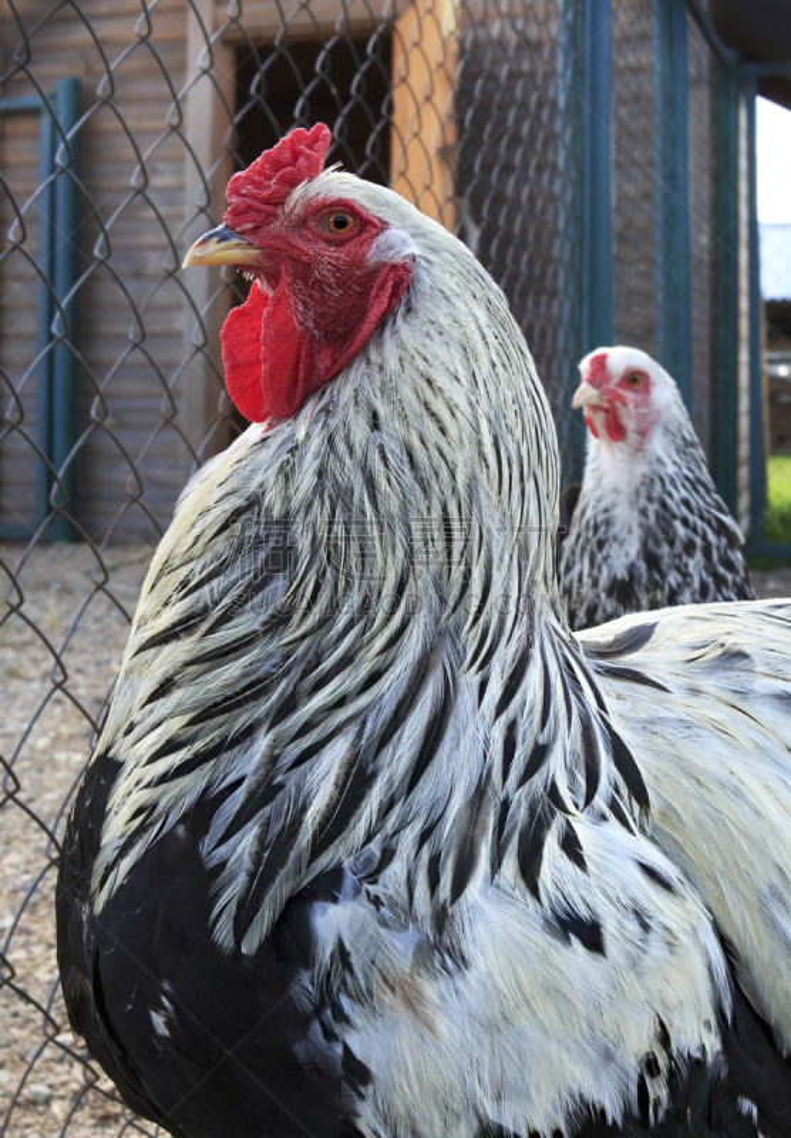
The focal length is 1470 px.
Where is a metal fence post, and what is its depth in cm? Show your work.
Location: (756, 322)
Opposite edges: (751, 78), (760, 539)
Apparent size = √((760 − 751)² + (539 − 78)²) = 461 px
Physical size ≈ 150.0 cm
Distance = focal length × physical size ÷ apparent size = 1470 × 150.0 ÷ 461 = 478.3 cm
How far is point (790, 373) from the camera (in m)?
5.438
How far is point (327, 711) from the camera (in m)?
1.304
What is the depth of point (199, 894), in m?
1.267
